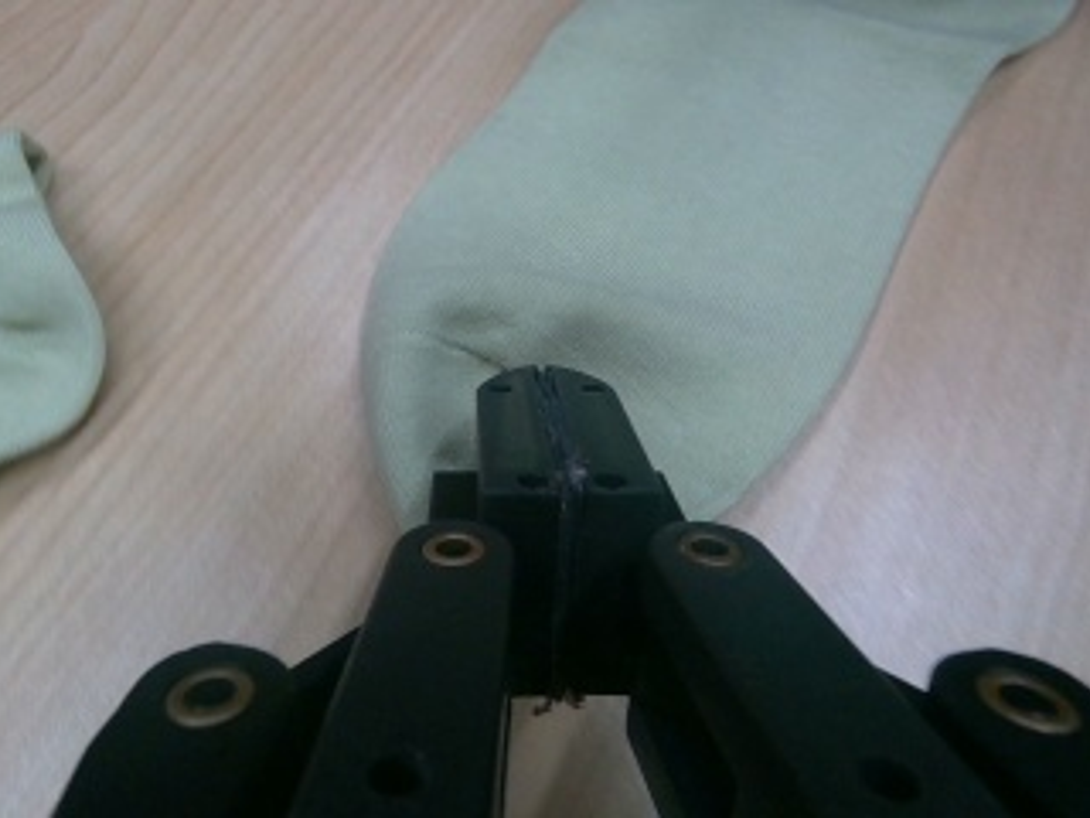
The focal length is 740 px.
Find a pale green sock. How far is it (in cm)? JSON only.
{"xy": [648, 240], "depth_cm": 11.9}
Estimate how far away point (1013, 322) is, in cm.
12.3
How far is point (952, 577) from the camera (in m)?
0.10
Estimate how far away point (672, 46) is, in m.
0.15
